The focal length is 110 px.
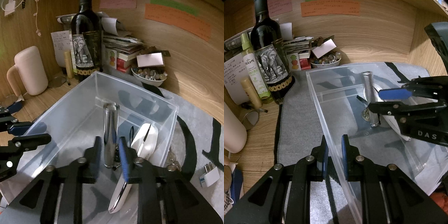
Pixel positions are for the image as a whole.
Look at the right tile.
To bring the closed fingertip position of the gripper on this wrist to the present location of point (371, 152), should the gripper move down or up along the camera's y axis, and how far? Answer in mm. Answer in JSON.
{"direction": "down", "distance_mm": 35}

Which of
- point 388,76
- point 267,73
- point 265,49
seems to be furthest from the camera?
point 388,76

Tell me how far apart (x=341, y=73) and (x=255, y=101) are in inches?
9.76

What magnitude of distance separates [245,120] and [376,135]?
0.346 meters

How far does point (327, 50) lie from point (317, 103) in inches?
9.32

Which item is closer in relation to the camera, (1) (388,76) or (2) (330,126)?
(2) (330,126)

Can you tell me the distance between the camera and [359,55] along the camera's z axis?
40.1cm

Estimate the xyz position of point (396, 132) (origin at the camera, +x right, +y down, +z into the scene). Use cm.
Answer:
(12.4, 4.3, 18.9)

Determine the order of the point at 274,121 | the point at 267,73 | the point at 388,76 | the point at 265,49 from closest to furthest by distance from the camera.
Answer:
the point at 265,49, the point at 267,73, the point at 274,121, the point at 388,76

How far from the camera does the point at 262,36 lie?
128mm

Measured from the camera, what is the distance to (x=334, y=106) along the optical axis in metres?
0.234

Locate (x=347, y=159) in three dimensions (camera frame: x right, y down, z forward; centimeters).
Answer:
(0.9, 3.8, 7.9)

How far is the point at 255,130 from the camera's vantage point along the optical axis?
0.207 metres

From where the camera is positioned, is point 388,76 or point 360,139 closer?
point 360,139

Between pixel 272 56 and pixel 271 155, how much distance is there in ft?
0.649

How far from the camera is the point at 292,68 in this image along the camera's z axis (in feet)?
0.892

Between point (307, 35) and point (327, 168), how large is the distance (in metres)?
0.399

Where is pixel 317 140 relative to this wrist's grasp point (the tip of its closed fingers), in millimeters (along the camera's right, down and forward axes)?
(-33, 17, 54)

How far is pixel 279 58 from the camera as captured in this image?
17.8cm

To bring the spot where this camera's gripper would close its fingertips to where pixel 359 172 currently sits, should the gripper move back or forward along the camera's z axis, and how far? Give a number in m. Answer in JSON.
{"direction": "back", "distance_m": 0.063}

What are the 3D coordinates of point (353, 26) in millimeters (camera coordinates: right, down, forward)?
(66, -321, 301)

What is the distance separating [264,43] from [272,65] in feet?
0.178

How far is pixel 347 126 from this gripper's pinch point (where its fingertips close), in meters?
0.075

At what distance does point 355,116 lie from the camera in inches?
8.57

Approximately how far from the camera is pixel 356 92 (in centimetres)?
26.0

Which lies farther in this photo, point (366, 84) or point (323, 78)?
point (323, 78)

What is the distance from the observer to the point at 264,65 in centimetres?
16.5
